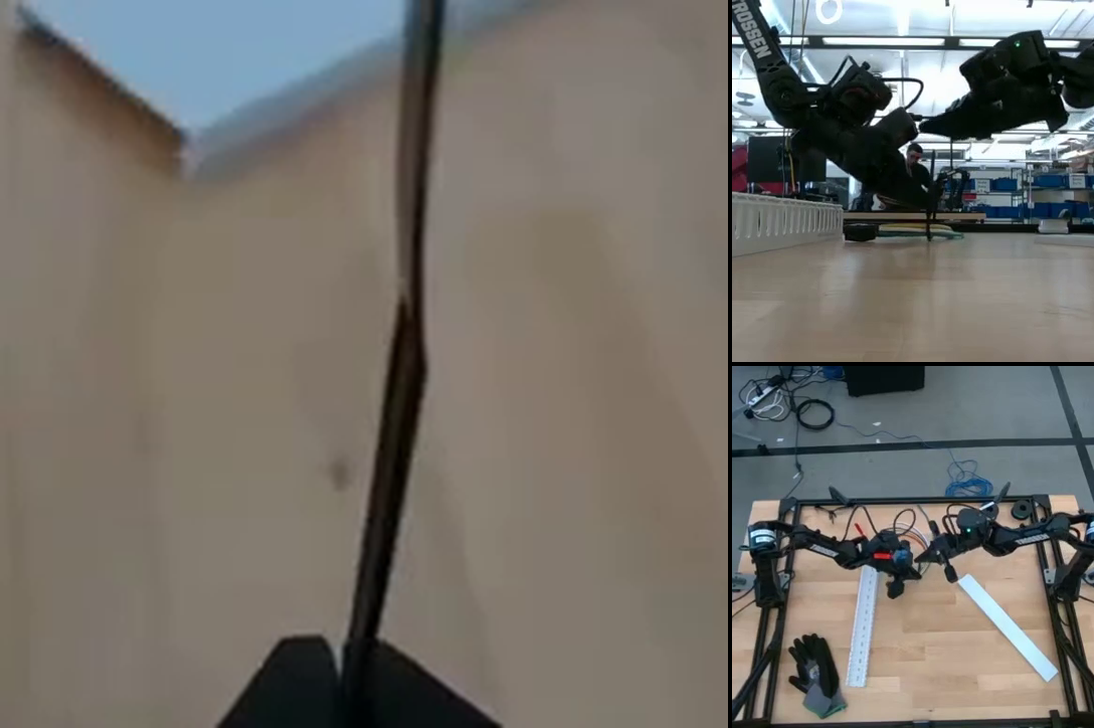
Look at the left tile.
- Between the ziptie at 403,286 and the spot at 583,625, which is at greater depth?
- The ziptie at 403,286.
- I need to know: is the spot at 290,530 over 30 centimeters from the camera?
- No.
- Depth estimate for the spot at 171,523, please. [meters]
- 0.166 meters.
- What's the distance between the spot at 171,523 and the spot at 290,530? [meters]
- 0.017 meters.
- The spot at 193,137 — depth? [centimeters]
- 21.1 centimeters.
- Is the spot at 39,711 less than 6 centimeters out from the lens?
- No.
